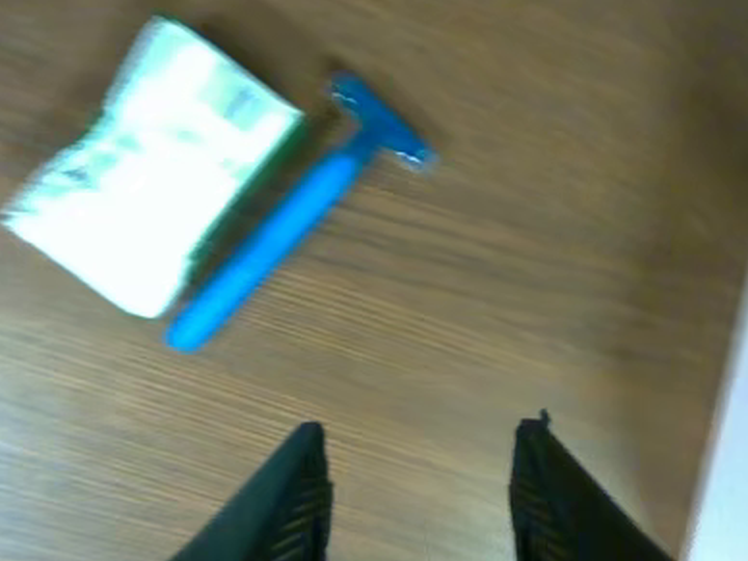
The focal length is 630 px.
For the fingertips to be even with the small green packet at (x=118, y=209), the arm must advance 10.8cm.
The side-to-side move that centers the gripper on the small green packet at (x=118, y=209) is 9.6cm to the left.
